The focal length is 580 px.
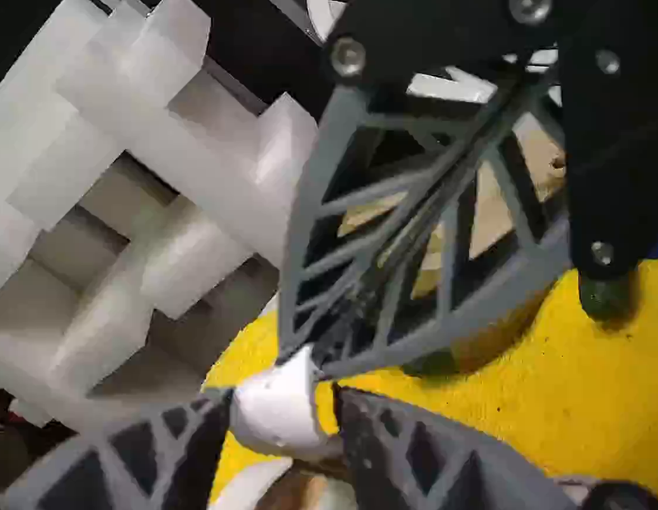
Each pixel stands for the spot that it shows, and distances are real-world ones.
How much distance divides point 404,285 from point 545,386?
16.9cm

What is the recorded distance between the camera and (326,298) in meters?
0.10

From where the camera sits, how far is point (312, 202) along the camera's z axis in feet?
0.32

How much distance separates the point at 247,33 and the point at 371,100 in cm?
103.1

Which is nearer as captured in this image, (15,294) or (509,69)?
(509,69)

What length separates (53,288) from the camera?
1.18 m

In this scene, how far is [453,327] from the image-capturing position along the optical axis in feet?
0.30

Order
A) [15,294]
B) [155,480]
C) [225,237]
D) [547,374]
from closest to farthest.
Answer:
[155,480]
[547,374]
[225,237]
[15,294]

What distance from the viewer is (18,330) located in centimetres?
104.7

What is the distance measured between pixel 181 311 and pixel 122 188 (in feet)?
0.99

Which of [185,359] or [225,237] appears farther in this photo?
[185,359]

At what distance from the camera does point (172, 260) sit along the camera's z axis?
0.95 meters

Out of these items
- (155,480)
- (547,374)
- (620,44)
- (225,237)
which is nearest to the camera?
(620,44)

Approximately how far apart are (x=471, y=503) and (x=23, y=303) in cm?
118.5

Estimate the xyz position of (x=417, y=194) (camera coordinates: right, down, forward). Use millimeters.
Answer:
(14, -9, 89)

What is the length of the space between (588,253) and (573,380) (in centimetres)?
18.1

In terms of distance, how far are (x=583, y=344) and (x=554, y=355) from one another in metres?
0.01

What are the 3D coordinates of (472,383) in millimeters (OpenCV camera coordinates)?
(63, 56, 249)

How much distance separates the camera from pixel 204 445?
0.315 ft

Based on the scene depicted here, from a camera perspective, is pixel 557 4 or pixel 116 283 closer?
pixel 557 4

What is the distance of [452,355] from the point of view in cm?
24.4

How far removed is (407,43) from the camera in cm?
7.3

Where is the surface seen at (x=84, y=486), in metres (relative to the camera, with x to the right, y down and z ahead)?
(-0.035, 0.034, 0.078)
